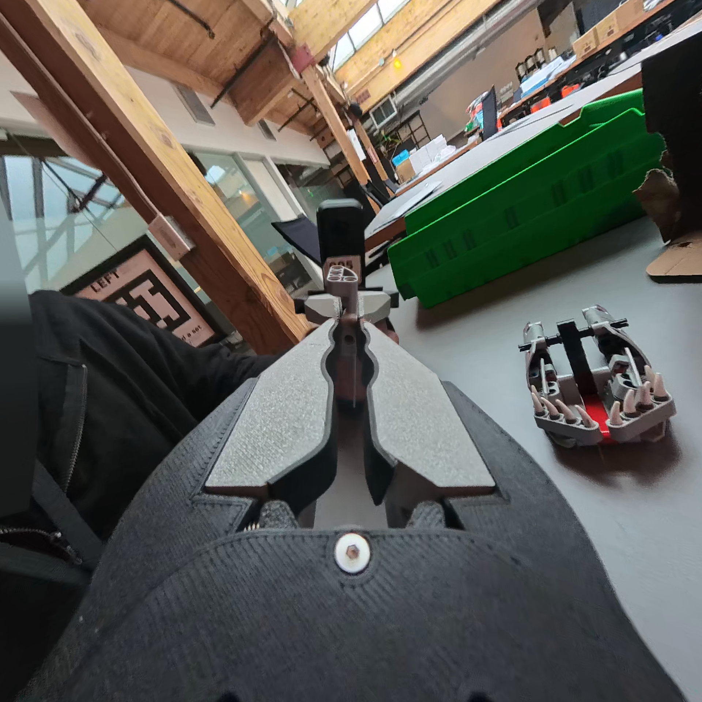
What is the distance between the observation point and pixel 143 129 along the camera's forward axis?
822mm

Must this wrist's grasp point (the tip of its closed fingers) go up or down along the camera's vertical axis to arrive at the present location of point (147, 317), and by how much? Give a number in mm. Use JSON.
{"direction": "up", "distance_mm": 70}

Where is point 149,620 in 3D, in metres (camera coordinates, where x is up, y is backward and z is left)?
(-0.039, -0.042, 0.029)

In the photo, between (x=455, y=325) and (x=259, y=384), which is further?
(x=455, y=325)

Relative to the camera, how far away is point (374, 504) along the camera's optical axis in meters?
0.204

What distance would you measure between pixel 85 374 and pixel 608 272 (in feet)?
1.684

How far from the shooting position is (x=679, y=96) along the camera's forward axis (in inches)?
7.78

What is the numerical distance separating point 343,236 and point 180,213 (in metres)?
0.840

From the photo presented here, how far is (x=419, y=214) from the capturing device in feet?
1.721

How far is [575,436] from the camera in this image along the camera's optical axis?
5.79 inches

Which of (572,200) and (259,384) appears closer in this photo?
(259,384)

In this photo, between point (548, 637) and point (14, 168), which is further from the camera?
point (14, 168)

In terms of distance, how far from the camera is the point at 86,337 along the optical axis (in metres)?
0.334

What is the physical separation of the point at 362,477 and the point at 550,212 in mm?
331

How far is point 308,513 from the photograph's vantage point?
23.2 centimetres

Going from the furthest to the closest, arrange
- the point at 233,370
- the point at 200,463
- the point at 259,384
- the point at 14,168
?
the point at 14,168 → the point at 233,370 → the point at 259,384 → the point at 200,463

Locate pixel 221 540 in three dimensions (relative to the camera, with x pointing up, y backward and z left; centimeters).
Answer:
(-3.3, -5.2, 2.3)

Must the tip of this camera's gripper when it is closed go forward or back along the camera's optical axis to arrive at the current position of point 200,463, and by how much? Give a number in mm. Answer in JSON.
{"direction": "back", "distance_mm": 84}

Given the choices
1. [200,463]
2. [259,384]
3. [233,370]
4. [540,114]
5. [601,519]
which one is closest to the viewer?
[200,463]

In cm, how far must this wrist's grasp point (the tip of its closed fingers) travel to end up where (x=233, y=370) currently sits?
32.1

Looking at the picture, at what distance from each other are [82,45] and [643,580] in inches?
52.91

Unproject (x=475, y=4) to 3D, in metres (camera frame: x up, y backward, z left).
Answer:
(5.603, -4.764, -2.014)

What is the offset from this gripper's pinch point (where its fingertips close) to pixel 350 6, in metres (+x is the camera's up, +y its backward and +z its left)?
(4.501, -3.710, 0.002)

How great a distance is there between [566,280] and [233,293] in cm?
93.6

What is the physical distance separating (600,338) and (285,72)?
19.055 ft

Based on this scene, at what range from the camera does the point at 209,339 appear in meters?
0.778

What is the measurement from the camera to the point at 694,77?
18.6cm
